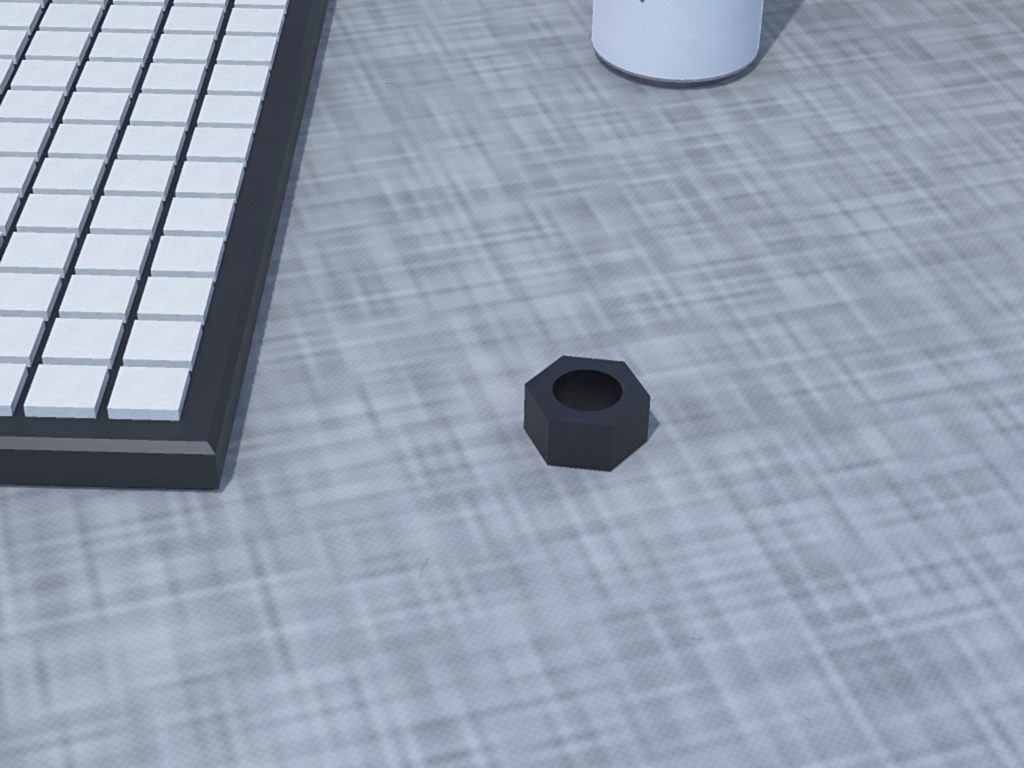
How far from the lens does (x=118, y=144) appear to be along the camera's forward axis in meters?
0.54

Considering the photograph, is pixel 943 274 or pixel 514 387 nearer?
pixel 514 387

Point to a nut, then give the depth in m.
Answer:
(586,413), 0.447 m

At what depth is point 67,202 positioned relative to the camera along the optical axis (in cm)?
51.1

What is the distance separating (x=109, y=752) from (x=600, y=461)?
0.436 ft

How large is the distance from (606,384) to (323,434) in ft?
0.22

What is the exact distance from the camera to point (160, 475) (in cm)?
43.9

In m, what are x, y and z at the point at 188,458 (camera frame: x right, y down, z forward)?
(-0.073, 0.017, 0.436)

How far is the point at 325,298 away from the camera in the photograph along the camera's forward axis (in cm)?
50.7

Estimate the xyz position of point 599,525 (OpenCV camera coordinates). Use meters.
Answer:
(0.020, 0.032, 0.436)

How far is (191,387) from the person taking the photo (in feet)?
1.48

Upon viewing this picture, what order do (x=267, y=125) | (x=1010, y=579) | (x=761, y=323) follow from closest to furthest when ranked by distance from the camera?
(x=1010, y=579) → (x=761, y=323) → (x=267, y=125)

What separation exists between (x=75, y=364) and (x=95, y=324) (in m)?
0.01

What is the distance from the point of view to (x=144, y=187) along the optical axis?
1.698ft

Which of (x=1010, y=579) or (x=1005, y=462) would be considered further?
(x=1005, y=462)

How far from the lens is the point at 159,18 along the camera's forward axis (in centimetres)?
60.1

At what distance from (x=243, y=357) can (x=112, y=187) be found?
0.07 m

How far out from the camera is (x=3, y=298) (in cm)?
47.4
